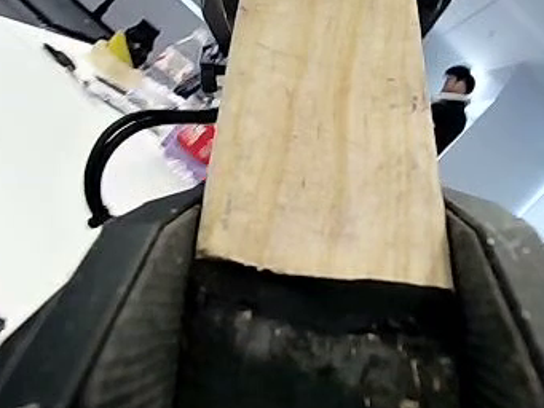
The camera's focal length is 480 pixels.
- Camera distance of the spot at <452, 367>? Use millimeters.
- 70 millimeters
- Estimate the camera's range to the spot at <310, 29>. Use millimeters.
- 102 millimeters
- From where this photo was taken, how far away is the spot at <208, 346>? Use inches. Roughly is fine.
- 3 inches
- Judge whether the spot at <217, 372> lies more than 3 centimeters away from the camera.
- Yes
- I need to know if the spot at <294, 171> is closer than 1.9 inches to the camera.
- No
